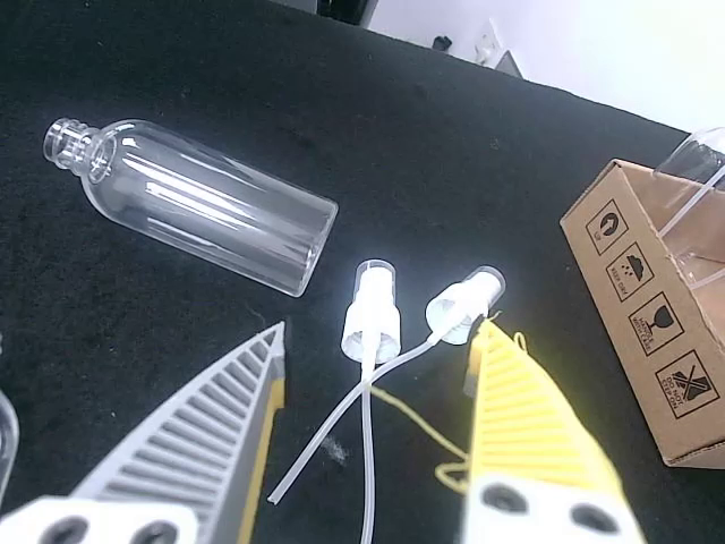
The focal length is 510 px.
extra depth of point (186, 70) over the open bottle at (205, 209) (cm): 10.1
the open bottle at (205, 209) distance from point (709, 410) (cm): 22.3
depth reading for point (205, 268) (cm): 22.3
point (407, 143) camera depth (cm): 33.2
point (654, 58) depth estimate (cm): 94.7
